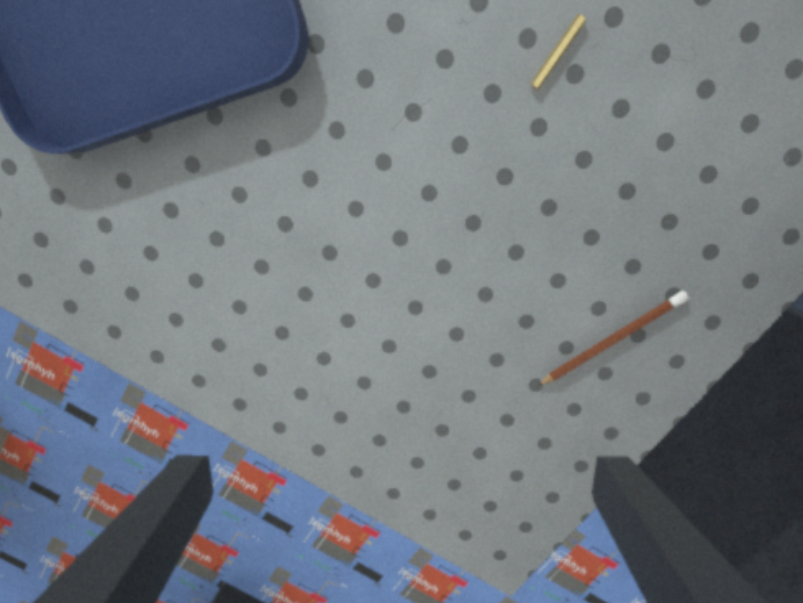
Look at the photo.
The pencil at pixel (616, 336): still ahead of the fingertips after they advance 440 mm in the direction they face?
No.
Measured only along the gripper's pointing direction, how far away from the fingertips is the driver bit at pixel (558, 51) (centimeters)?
Approx. 24.5 cm.
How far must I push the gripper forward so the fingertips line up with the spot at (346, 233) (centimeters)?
About 26.1 cm along the axis.
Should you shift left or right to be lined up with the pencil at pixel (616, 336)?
Right, no doubt.
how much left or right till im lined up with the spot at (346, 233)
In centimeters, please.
Roughly 3.8 cm to the left for the spot at (346, 233).
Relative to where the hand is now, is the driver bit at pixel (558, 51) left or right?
Easy: right.
